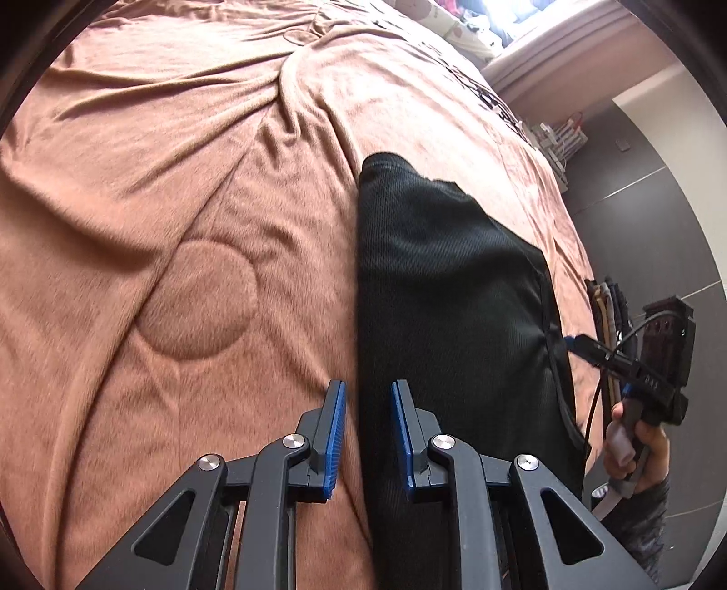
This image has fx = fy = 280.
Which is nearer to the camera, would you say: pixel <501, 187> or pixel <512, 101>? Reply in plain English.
Pixel <501, 187> is closer to the camera.
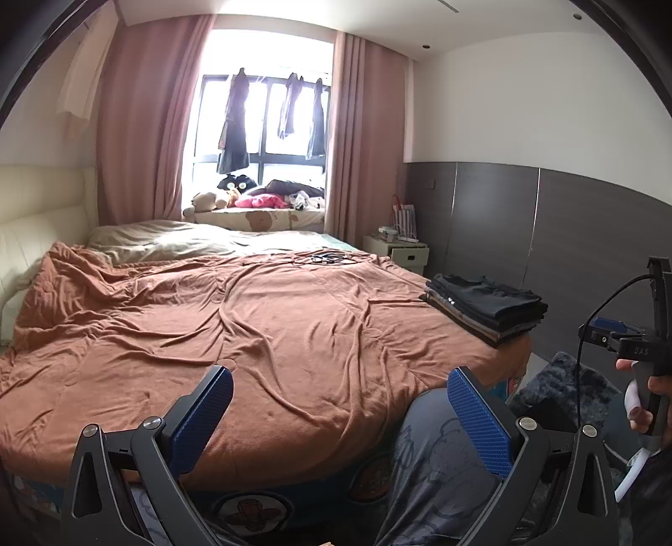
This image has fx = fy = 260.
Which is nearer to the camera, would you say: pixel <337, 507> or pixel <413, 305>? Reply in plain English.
Pixel <337, 507> is closer to the camera.
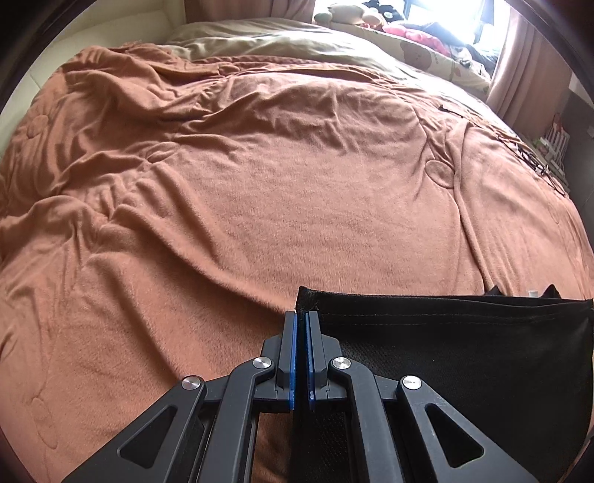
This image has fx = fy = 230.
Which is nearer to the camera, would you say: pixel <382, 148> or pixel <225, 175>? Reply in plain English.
Pixel <225, 175> is closer to the camera.
